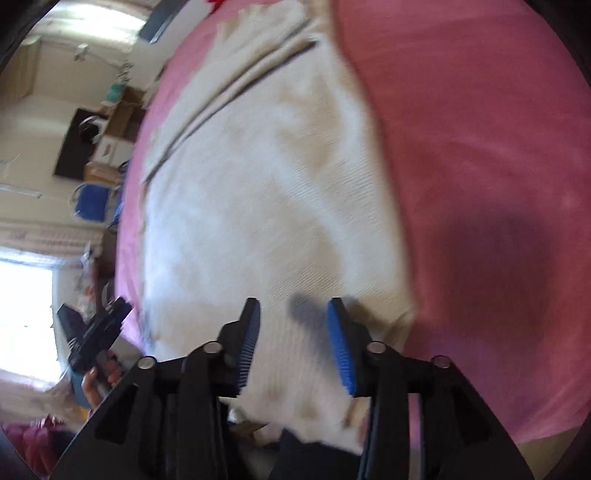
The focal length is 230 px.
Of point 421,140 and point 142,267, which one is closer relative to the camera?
point 421,140

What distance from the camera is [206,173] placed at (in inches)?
9.17

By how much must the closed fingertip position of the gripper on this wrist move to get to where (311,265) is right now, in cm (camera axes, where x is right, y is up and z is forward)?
(1.1, 2.5, 0.8)

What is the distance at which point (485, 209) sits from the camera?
0.079 metres

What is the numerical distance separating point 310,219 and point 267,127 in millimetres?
99

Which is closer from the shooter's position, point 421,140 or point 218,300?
point 421,140

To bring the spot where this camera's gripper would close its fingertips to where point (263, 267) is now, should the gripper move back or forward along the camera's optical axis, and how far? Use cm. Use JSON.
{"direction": "forward", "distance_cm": 3.2}

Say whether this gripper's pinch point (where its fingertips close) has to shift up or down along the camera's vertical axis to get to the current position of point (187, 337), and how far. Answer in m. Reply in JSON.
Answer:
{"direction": "down", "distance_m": 0.068}

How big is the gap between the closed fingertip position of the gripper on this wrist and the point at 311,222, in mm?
53

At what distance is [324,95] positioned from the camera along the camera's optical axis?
0.142 meters

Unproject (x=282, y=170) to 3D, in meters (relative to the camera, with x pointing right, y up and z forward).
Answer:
(-0.007, 0.055, 0.159)

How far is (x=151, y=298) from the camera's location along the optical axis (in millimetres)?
318

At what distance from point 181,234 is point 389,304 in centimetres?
23.9

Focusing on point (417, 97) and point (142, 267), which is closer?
point (417, 97)

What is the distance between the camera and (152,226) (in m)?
0.344

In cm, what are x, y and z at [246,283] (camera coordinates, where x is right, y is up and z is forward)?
(-3.5, -2.9, 17.1)

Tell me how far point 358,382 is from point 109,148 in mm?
2194

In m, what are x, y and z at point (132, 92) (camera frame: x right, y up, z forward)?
(-1.582, 1.517, 1.423)

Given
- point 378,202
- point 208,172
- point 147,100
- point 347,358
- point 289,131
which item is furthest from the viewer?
point 147,100

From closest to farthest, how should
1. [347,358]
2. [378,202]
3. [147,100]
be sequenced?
[347,358]
[378,202]
[147,100]

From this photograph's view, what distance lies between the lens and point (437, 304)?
91 mm

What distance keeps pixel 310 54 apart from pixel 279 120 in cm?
8.3

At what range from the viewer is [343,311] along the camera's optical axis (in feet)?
0.327

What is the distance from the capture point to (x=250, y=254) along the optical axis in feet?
0.560

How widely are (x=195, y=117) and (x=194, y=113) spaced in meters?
0.011

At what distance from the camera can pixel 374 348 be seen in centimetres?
7.3

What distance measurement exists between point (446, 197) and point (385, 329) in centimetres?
7.4
